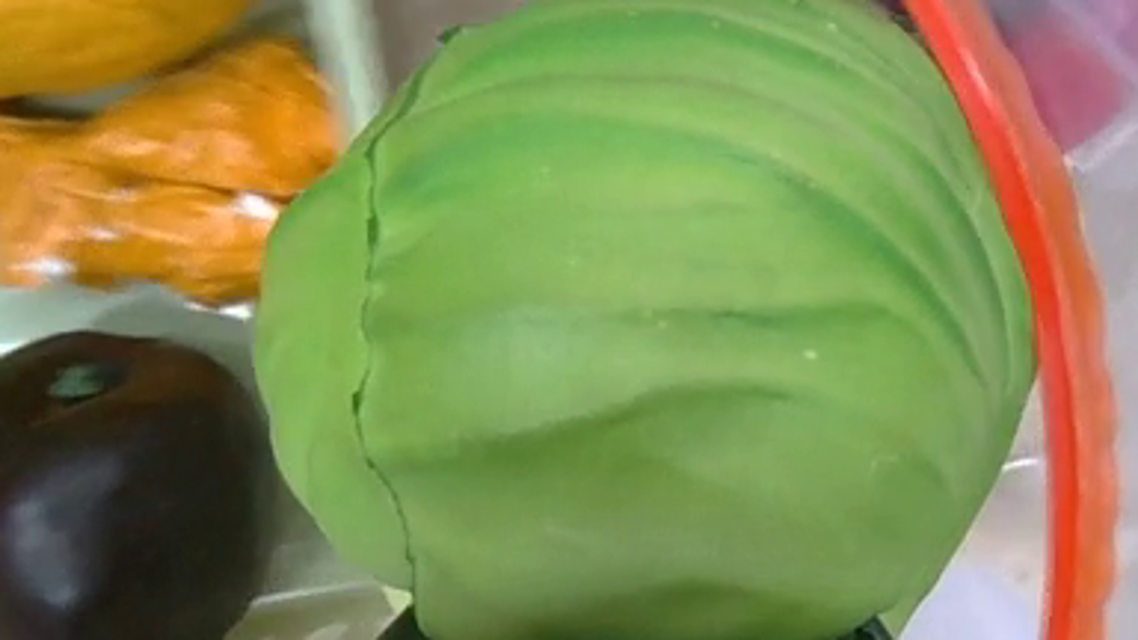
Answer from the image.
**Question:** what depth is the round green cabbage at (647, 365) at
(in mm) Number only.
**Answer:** 104

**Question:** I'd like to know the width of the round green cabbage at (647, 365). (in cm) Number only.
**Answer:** 6.5

